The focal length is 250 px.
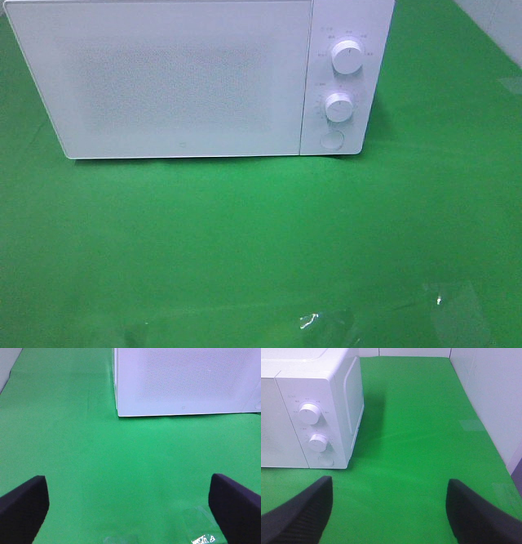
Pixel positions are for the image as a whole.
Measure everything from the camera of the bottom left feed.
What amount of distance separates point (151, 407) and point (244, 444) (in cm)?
12.7

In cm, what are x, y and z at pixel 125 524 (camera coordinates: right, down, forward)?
(-0.7, 7.0, 22.8)

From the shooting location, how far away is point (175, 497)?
25.2cm

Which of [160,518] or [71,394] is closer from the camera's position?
[160,518]

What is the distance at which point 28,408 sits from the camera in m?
0.344

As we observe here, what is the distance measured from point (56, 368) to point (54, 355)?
51 millimetres

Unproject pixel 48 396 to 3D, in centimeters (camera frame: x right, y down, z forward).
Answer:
(-12.5, -7.5, 36.8)

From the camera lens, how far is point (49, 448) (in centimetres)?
29.2

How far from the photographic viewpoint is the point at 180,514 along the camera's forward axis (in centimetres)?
23.8

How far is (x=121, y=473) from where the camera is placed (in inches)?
10.66

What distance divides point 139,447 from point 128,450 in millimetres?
15

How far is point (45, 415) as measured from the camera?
13.21 inches

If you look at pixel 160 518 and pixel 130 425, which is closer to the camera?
pixel 160 518

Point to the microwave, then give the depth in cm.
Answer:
[183, 380], 30.8 cm

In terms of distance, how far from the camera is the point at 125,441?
1.010 feet

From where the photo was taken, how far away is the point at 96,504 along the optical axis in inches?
9.50

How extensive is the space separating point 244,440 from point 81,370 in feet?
0.933
